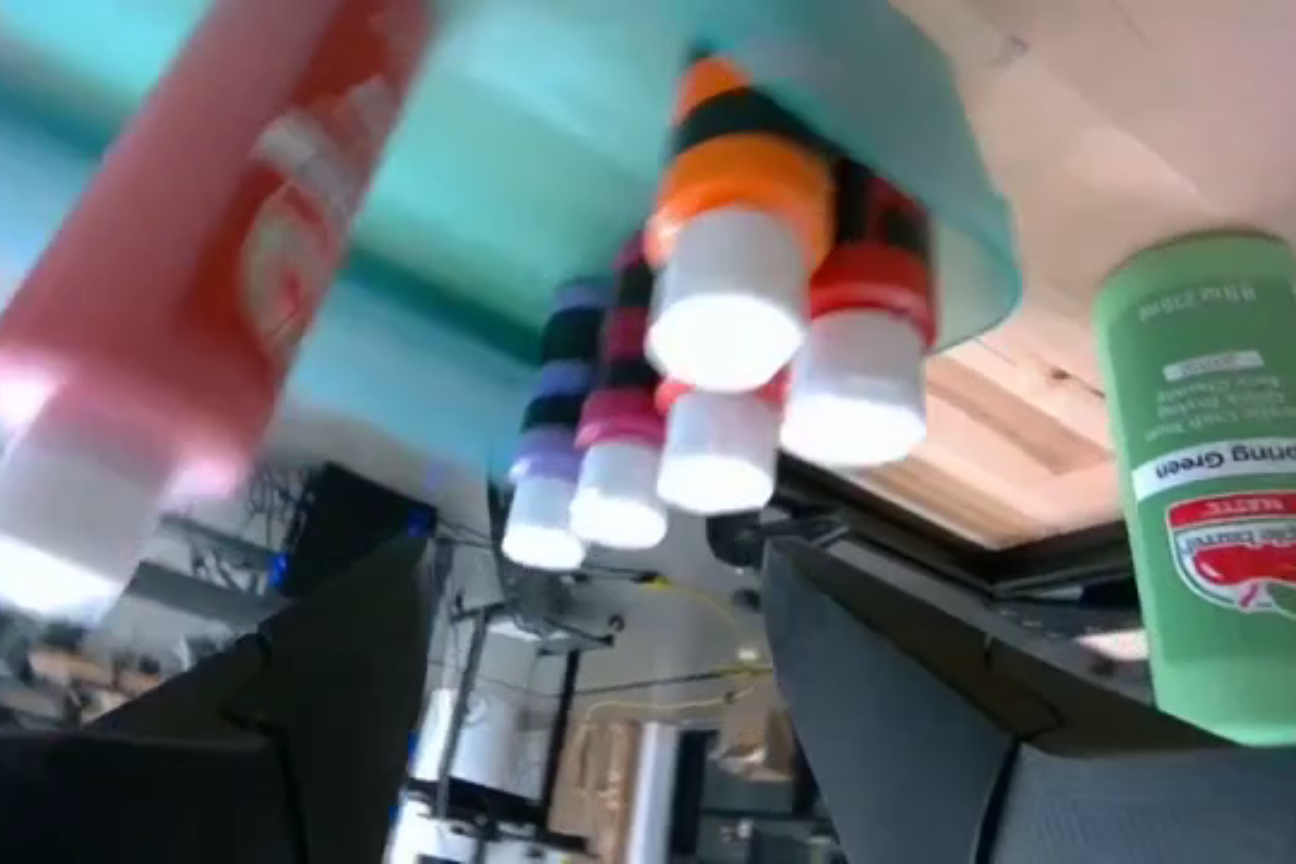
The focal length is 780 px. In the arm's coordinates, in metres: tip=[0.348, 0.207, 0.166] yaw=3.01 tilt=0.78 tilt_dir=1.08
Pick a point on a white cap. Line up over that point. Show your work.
White cap: at (726, 325)
Where the gripper would land: (719, 255)
Gap right in the image ≈ 0.004 m
Gap up in the image ≈ -0.009 m
Image right, in the arm's axes = (cos(yaw), sin(yaw)) = (cos(3.01), sin(3.01)) = (-0.991, 0.131)
Image up, in the arm's axes = (-sin(yaw), cos(yaw)) = (-0.131, -0.991)
Move = gap right × image right + gap up × image up = 0.004 × (-0.991, 0.131) + (-0.009) × (-0.131, -0.991) = (-0.003, 0.009) m
Target = tip + move = (0.348, 0.207) + (-0.003, 0.009) = (0.345, 0.216) m
Distance to move = √((-0.003)² + 0.009²) = 0.009 m
Lined up before moving (within 0.02 m)? 0.009 < 0.02, so yes
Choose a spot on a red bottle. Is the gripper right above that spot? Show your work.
Red bottle: at (135, 358)
Where the gripper would land: (719, 255)
Gap right in the image ≈ -0.088 m
Gap up in the image ≈ -0.001 m
Image right, in the arm's axes = (cos(yaw), sin(yaw)) = (cos(3.01), sin(3.01)) = (-0.991, 0.131)
Image up, in the arm's axes = (-sin(yaw), cos(yaw)) = (-0.131, -0.991)
Move = gap right × image right + gap up × image up = -0.088 × (-0.991, 0.131) + (-0.001) × (-0.131, -0.991) = (0.087, -0.011) m
Target = tip + move = (0.348, 0.207) + (0.087, -0.011) = (0.435, 0.196) m
Distance to move = √(0.087² + (-0.011)²) = 0.088 m
Lined up (within 0.02 m)? 0.088 ≥ 0.02, so no
